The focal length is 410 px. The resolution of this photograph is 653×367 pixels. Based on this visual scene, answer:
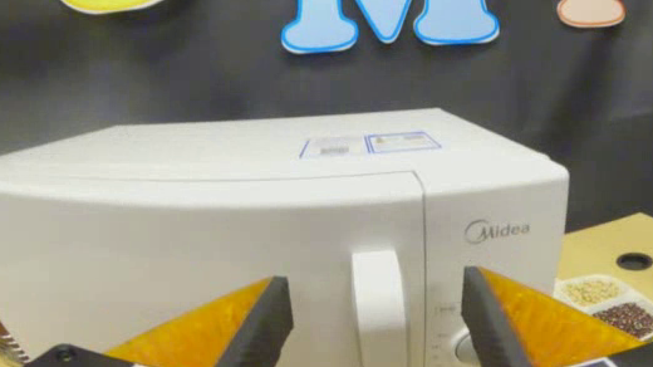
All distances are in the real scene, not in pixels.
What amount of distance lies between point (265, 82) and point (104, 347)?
0.486 metres

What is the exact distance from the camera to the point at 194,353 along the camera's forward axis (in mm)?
103

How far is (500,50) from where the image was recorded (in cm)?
60.3

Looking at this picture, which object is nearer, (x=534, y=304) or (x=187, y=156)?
(x=534, y=304)

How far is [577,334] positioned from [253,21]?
0.610 meters

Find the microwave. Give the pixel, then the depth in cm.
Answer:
(196, 243), 19.7 cm

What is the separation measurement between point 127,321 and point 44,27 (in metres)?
0.605

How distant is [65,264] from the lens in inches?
8.24

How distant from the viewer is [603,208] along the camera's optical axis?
0.664m

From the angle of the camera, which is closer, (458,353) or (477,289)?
(477,289)

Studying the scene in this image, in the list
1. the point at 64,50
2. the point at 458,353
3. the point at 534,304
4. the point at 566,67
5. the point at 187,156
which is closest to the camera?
the point at 534,304

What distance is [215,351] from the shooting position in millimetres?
105

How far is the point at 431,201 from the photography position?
0.190 m

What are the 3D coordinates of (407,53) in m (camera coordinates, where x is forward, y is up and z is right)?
(0.599, 0.234, 0.129)

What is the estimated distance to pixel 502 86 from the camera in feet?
2.027

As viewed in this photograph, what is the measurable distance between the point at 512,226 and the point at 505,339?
107 millimetres

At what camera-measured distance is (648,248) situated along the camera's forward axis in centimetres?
48.2

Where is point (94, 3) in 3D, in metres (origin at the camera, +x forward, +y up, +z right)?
(0.519, 0.304, -0.395)
